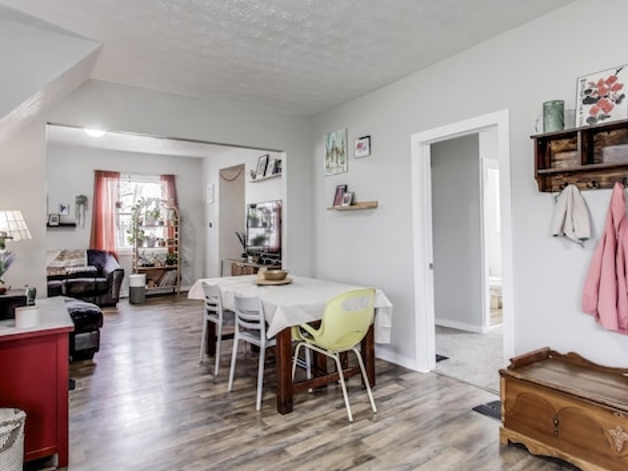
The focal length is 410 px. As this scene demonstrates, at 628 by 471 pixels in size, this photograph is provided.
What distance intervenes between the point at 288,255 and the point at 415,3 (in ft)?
10.1

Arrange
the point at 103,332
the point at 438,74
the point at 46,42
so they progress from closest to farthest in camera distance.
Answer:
the point at 46,42, the point at 438,74, the point at 103,332

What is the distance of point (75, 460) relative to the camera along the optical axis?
7.67 feet

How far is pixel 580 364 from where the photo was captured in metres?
2.34

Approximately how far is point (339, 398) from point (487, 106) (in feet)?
7.92

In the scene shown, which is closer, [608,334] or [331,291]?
[608,334]

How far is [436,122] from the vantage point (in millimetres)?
3368

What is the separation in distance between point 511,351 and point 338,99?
2.89 meters

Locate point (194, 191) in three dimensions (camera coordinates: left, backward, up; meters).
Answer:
(2.47, -8.75, 0.92)

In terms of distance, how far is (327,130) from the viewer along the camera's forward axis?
4671mm

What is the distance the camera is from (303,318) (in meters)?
2.84

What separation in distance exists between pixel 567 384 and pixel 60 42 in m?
3.72

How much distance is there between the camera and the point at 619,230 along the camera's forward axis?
2.15 m

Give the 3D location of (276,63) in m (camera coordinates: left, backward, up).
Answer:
(0.29, -3.33, 1.38)

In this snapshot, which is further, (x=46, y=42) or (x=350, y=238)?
(x=350, y=238)

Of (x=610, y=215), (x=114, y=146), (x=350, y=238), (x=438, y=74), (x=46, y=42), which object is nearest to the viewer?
(x=610, y=215)

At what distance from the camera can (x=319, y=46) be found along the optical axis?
3.01m

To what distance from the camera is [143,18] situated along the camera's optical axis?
263 centimetres

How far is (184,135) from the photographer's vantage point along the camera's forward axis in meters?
4.16

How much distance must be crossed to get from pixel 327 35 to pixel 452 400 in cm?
274

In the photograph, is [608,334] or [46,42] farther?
[46,42]

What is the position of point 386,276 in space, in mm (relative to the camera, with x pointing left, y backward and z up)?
(-696, -3916, -394)

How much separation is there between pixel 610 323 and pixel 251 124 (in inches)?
146
